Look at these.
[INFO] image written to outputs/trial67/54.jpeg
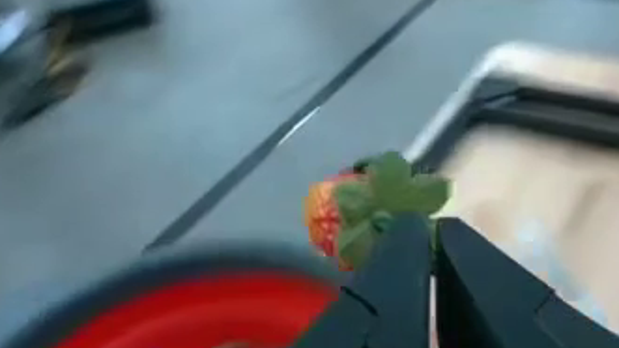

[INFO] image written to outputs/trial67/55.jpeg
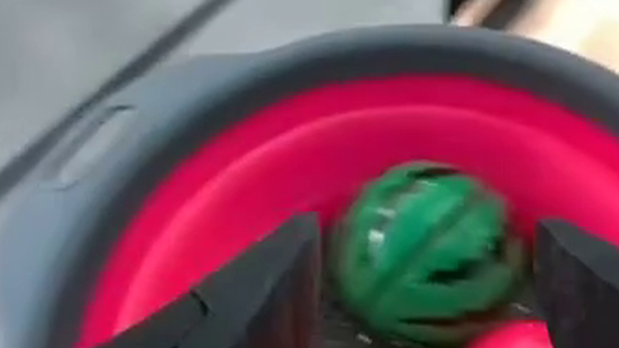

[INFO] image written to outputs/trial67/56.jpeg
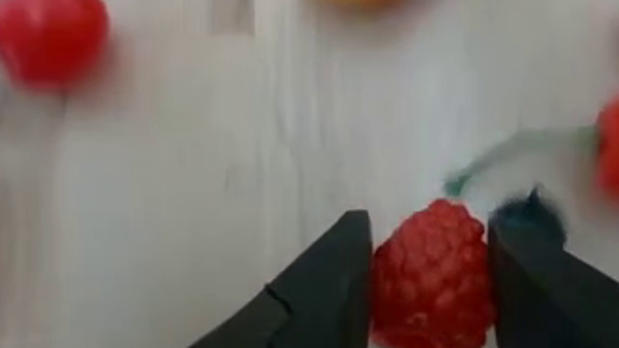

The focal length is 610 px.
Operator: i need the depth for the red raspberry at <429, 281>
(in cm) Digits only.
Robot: 9
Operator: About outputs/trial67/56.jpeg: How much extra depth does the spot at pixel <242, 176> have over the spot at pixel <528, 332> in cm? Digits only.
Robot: 5
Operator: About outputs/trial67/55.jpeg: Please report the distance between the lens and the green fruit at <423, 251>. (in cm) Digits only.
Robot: 18
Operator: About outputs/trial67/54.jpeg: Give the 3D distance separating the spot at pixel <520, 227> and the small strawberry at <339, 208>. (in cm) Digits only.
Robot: 44
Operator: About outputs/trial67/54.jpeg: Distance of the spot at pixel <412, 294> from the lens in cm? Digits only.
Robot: 7
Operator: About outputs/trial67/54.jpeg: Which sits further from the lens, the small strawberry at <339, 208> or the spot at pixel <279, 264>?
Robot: spot at pixel <279, 264>
